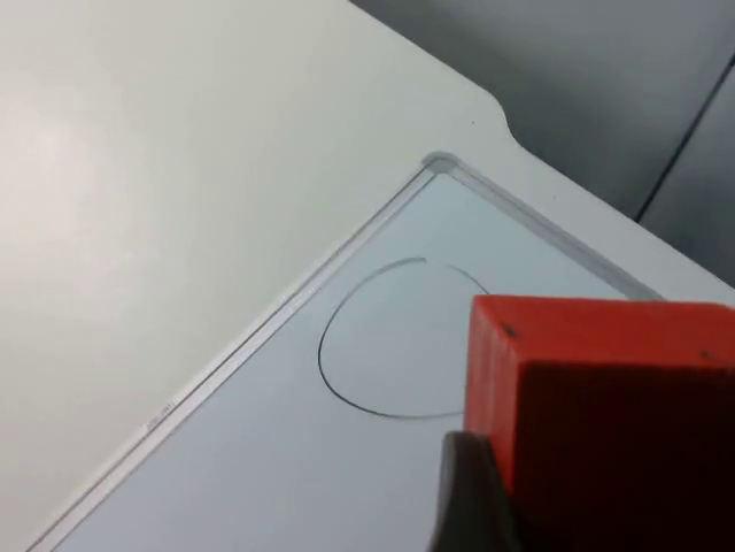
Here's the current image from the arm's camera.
> Camera-to-point at (423, 472) range?
Approximately 44.6 cm.
> Depth-wise, the red cube at (603, 415) or the point at (147, 395): which comes first?
The red cube at (603, 415) is in front.
> Is the point at (326, 296) nearer than 70 cm to the camera or not?
Yep
